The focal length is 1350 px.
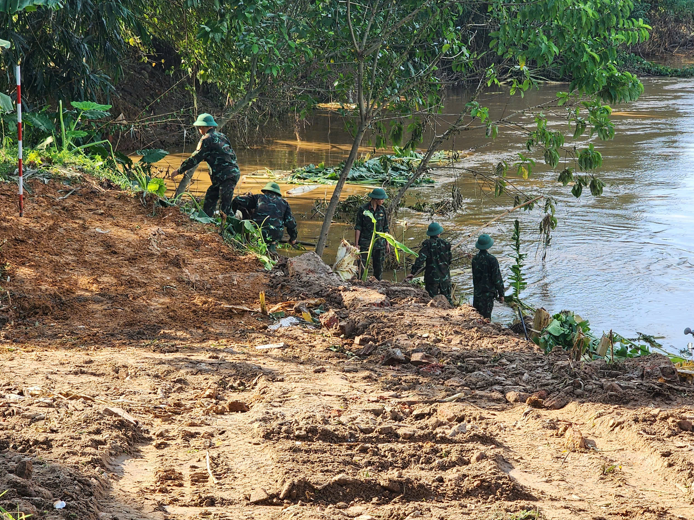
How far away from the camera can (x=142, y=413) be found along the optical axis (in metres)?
7.96

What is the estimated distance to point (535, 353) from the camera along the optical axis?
11162mm

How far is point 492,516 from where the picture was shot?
6076mm

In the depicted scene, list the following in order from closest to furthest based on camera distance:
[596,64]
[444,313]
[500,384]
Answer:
1. [500,384]
2. [444,313]
3. [596,64]

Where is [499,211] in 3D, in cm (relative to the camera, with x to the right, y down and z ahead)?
(324, -102, 2851)

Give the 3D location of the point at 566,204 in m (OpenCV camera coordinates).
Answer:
(4.83, -1.21, 29.58)

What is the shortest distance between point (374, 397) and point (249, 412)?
3.39 ft

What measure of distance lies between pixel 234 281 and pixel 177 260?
64 cm

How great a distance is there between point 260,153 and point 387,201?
1512 cm

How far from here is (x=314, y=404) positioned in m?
8.45

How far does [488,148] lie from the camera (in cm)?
4100

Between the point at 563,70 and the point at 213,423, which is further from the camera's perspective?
the point at 563,70

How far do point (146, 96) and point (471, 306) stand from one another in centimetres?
2545

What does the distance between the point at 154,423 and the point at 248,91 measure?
44.1 feet

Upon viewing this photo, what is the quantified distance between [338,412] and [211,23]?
8202 millimetres

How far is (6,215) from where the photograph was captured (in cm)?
1369

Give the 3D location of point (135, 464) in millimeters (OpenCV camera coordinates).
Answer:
(-1059, 1023, 6738)

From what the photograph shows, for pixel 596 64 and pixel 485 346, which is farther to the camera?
pixel 596 64

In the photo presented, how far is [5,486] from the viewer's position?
5.27m

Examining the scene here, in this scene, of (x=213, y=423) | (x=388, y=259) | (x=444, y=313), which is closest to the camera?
(x=213, y=423)

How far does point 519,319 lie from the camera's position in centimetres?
1634

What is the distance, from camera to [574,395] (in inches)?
367
